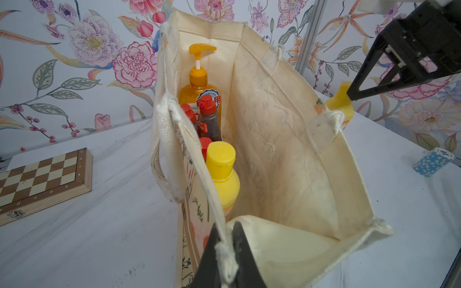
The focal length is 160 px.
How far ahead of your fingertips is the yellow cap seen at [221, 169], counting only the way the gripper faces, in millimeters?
57
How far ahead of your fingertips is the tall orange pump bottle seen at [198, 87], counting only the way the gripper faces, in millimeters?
264
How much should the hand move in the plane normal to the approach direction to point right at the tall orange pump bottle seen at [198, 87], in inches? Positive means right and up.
[-2.3, 1.2]
